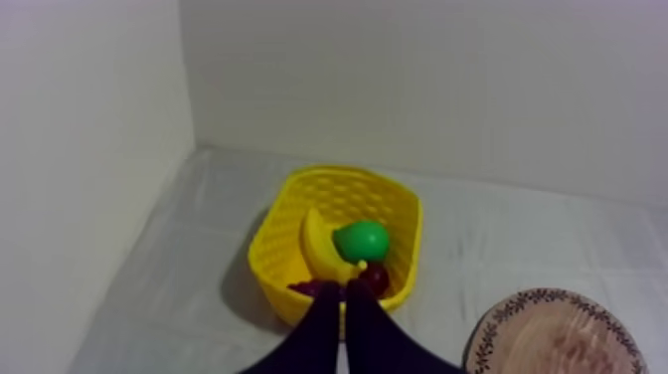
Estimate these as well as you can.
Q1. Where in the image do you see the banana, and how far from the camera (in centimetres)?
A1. x=318, y=249, 54.7 centimetres

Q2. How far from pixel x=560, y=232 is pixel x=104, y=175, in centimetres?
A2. 75.5

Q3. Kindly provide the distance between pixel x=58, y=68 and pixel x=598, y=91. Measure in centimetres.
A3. 83.7

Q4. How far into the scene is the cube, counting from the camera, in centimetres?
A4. not in this picture

